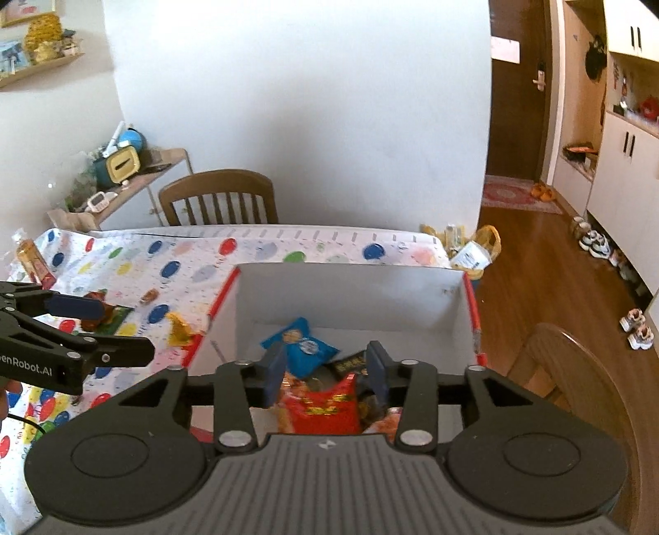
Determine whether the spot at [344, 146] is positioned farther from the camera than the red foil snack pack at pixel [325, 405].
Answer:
Yes.
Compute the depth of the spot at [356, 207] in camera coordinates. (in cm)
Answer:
125.1 cm.
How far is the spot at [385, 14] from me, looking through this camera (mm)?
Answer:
741 mm.
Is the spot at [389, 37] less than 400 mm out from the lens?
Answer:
No.
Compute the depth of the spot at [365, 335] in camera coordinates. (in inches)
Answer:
15.3 in.
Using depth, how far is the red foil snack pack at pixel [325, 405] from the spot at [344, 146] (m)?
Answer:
1.035 m.
